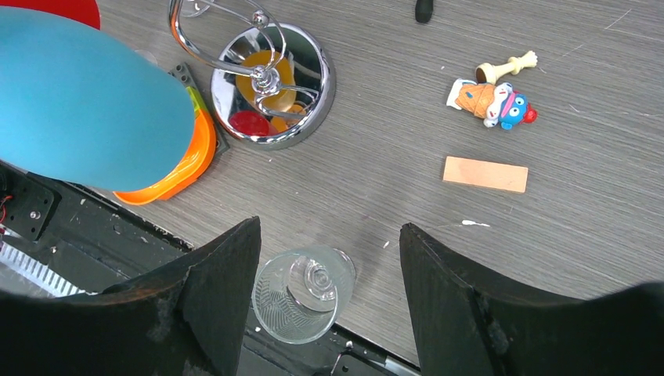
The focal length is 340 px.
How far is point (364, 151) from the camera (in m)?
0.36
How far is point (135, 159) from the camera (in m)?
0.18
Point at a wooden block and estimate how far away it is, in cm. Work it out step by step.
Pixel: (467, 171)
Edges: (444, 168), (526, 180)
Apparent size = sqrt((526 - 444)^2 + (180 - 168)^2) = 83 px
True size: about 7.5 cm
Distance from the camera = focal length * true size / apparent size = 340 * 7.5 / 83 = 30.7 cm
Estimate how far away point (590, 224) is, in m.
0.31
